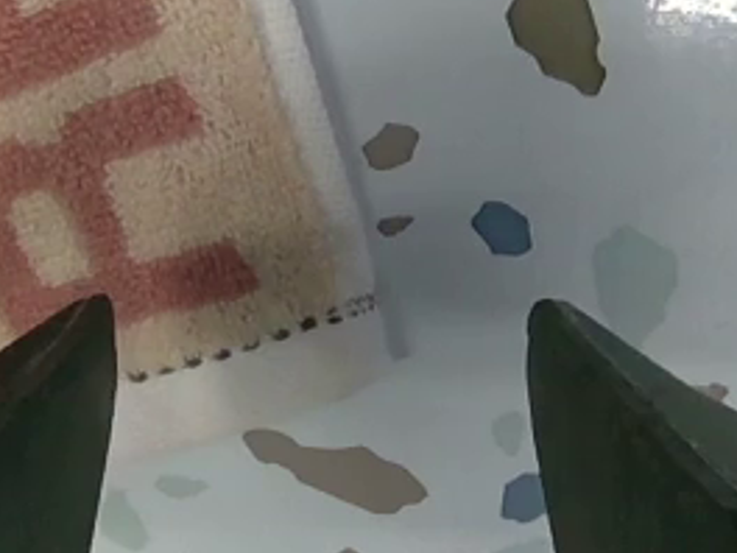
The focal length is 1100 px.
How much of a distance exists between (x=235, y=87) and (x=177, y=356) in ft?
0.155

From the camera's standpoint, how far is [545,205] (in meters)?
0.159

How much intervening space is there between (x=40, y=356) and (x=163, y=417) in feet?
0.215

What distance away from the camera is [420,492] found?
18.7 centimetres

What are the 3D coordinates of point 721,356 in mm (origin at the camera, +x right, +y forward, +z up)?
(54, 170, -12)

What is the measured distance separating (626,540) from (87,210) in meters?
0.096

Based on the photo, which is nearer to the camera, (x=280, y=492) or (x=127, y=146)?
(x=127, y=146)

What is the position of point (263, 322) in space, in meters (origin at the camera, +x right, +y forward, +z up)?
(-0.016, 0.172, -0.007)

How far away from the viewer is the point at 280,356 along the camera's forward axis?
17.5 centimetres

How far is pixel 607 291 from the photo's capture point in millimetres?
166

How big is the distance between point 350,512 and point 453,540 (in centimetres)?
1.8

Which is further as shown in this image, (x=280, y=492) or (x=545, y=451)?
(x=280, y=492)

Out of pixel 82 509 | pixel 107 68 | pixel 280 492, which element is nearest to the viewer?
pixel 82 509

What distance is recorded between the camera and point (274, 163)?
159 millimetres

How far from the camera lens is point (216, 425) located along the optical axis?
183 mm

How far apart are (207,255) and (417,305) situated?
33 millimetres

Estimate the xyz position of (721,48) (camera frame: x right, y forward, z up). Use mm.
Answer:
(47, 146, 30)

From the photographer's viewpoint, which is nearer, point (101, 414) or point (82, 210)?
point (101, 414)

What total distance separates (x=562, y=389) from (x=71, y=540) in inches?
2.31

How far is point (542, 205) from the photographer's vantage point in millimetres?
159

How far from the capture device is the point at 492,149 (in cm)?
15.5

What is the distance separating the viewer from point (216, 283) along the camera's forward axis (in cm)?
16.9

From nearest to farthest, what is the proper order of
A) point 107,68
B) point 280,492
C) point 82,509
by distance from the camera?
point 82,509 → point 107,68 → point 280,492
